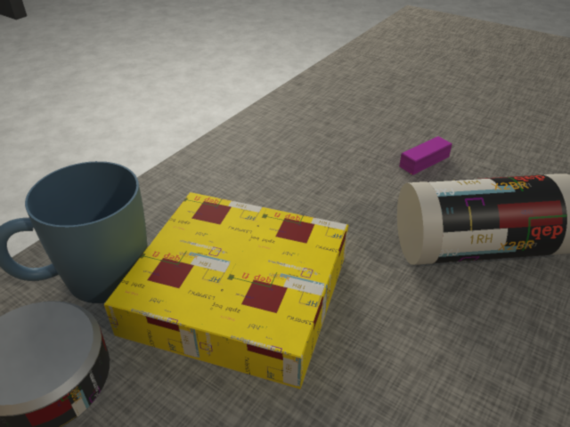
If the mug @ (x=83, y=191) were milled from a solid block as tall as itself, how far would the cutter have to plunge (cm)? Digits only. 8.2
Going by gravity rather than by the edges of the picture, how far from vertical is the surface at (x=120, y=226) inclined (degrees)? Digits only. 1
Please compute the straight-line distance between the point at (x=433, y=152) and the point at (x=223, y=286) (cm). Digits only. 28.0
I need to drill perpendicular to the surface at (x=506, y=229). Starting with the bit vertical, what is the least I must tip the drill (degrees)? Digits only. 65
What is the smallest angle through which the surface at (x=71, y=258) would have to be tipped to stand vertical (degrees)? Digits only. 3
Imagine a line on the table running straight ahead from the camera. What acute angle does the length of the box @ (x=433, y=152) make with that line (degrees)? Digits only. 53
